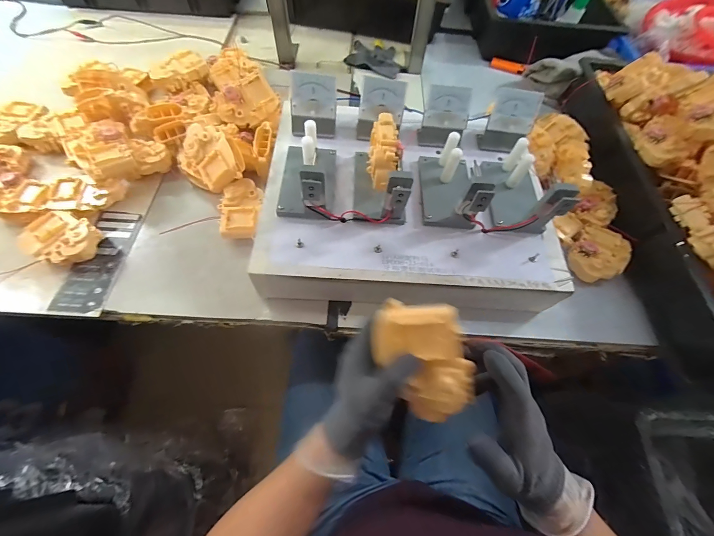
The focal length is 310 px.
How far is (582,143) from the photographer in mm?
536

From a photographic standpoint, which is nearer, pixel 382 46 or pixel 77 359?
pixel 382 46

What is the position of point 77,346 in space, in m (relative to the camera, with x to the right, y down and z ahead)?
(-0.818, 0.229, 0.903)

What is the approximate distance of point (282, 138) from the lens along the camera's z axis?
0.463m

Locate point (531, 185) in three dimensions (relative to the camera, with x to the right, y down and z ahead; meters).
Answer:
(0.253, -0.120, 0.445)

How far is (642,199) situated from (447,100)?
31.9 centimetres

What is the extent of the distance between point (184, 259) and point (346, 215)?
0.255 meters

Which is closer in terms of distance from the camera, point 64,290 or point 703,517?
point 64,290

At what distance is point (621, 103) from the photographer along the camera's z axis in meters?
0.519

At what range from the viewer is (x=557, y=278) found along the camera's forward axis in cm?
38.2

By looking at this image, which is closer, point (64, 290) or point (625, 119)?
point (64, 290)

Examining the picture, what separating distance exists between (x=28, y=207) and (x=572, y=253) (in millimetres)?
809

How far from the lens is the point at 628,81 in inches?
19.91

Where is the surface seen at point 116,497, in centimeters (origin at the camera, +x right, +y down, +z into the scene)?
(-29.5, 28.1, 37.8)

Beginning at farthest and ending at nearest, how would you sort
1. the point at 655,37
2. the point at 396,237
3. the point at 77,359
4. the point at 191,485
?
the point at 77,359, the point at 655,37, the point at 191,485, the point at 396,237

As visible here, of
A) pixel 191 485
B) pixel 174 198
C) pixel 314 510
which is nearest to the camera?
pixel 314 510

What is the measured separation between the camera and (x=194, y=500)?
555 mm

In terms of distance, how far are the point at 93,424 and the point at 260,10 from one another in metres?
1.247

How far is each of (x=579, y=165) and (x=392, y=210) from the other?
33.4 cm

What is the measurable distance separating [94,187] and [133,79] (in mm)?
279

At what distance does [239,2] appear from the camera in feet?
2.655

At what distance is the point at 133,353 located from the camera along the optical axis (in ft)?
3.483

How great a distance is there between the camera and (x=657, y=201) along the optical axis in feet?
1.389
